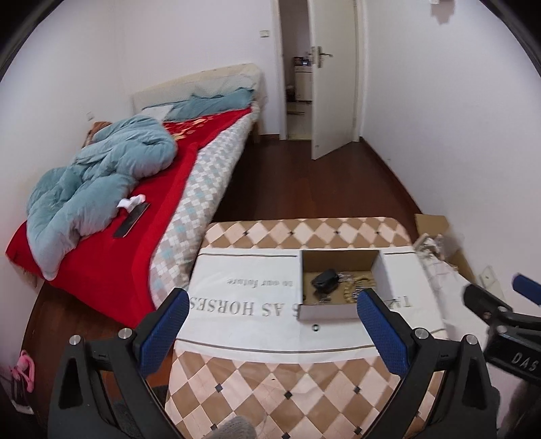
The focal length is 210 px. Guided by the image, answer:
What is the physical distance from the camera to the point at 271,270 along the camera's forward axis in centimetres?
47.1

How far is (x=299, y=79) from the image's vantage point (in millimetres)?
3797

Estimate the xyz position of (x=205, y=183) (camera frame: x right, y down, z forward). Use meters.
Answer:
(-0.255, -0.172, 0.752)

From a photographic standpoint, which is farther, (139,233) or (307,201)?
(307,201)

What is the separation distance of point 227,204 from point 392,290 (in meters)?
1.256

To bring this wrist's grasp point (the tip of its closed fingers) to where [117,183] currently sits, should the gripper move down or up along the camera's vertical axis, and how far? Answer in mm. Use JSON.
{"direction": "up", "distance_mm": 204}

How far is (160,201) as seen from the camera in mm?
615

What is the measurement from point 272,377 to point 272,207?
45.26 inches

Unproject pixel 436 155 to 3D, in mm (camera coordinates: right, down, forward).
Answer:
(994, -446, 902)

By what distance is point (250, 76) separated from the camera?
1674 mm

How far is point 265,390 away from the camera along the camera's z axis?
0.279m

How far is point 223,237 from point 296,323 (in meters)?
0.304

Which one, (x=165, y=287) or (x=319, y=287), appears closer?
(x=319, y=287)

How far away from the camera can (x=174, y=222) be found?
0.572m

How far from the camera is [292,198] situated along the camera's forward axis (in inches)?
56.43

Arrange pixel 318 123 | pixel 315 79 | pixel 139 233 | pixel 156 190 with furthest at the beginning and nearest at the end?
pixel 318 123
pixel 315 79
pixel 156 190
pixel 139 233

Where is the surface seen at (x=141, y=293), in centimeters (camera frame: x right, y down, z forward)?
(-33.1, 16.3, 43.3)

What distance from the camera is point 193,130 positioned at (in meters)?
1.298

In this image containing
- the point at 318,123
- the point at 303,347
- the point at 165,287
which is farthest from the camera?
the point at 318,123

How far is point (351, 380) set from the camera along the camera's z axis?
27.7cm

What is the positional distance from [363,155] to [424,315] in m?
1.976

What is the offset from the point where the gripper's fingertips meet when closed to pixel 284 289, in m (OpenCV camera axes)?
(0.026, 0.095, 0.302)

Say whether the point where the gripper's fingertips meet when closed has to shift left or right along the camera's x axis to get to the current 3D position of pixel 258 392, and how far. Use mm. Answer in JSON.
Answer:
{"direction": "left", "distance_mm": 23}

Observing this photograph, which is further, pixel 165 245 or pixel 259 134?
pixel 259 134

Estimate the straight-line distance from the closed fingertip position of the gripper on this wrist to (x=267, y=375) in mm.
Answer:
282

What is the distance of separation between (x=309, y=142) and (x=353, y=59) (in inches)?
44.74

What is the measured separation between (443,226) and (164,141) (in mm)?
1401
